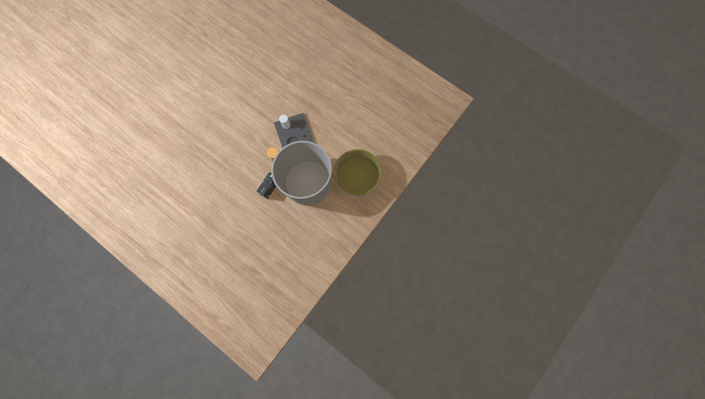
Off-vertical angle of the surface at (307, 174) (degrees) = 90
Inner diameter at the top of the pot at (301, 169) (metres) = 0.137
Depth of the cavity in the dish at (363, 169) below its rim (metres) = 0.045
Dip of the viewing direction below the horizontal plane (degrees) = 77
